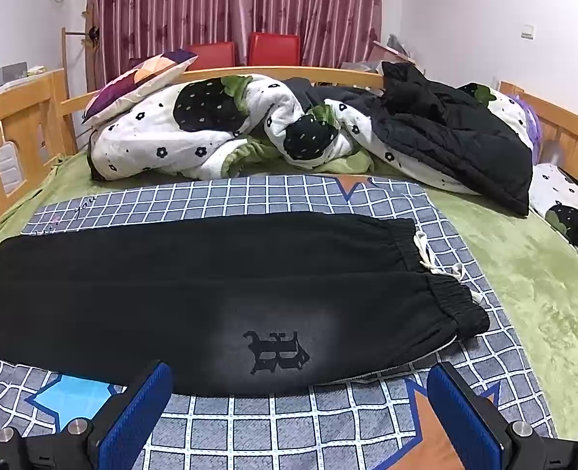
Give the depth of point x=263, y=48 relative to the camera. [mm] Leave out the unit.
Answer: 1911
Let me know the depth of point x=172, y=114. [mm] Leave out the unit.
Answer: 647
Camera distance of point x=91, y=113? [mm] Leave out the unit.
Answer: 635
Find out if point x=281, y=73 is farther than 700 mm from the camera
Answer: yes
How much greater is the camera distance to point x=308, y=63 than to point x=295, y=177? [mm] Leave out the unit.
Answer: 1500
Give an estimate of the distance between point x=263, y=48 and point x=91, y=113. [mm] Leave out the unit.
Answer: 1676
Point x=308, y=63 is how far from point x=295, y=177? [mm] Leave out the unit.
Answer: 1979
